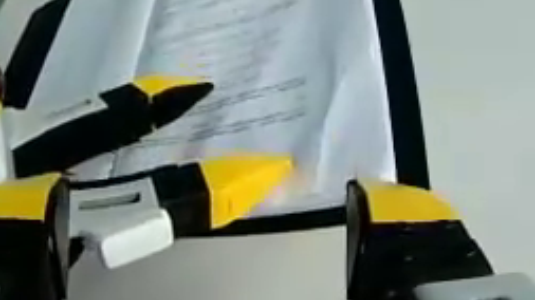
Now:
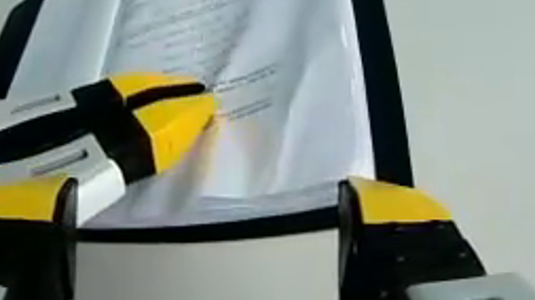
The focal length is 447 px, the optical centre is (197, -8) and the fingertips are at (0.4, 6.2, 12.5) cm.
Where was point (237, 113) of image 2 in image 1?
[269, 118]
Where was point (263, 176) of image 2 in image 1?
[300, 180]
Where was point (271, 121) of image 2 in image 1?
[305, 128]
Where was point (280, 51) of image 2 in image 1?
[311, 64]
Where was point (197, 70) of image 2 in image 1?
[228, 78]
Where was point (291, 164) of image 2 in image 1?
[329, 170]
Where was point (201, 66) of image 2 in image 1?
[233, 74]
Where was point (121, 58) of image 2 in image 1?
[154, 64]
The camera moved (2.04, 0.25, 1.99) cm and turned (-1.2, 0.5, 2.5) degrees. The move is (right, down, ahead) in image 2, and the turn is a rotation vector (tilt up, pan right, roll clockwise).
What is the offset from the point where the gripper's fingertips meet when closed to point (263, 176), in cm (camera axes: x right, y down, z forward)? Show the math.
Same point in image 1: (300, 180)
Lens distortion: too large to triangulate
Depth by eye ≈ 17.7 cm
Right of the camera ≈ 2.8 cm
Down from the camera ≈ 7.8 cm
Offset = (right, down, depth) - fingertips = (2.8, 7.8, 17.7) - (0.4, 6.2, 12.5) = (2.4, 1.6, 5.2) cm
Would the fingertips close on that exact spot? no
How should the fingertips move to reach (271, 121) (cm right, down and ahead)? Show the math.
Same point in image 1: (305, 128)
Lens distortion: small
With the camera's turn undone = (305, 128) rotated by (1.2, -0.5, -2.5) degrees = (306, 113)
Parallax in x = 306 - 271 = 35 px
Pixels from centre = 306 - 197 = 109 px
Depth = (focal length · move right - pixels from centre · move ahead) / parallax = (447 · 2.04 - 109 · 1.99) / 35 = (911.88 - 216.91) / 35 = 694.97 / 35 = 19.9 cm
Right of the camera ≈ 3.4 cm
Down from the camera ≈ 6.0 cm
Offset = (right, down, depth) - fingertips = (3.4, 6.0, 19.9) - (0.4, 6.2, 12.5) = (3.0, -0.2, 7.4) cm
Would the fingertips close on that exact spot? no
